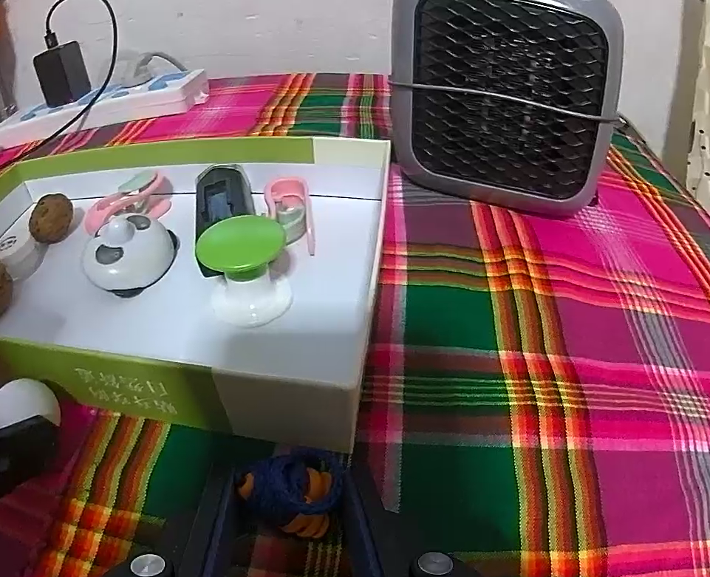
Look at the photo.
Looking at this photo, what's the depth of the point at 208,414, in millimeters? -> Around 126 millimeters
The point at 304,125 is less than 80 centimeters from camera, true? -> Yep
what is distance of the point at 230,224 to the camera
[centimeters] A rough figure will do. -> Around 17 centimeters
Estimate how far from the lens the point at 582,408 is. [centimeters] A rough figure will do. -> Around 14 centimeters
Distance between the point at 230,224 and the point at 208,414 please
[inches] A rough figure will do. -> Around 3 inches
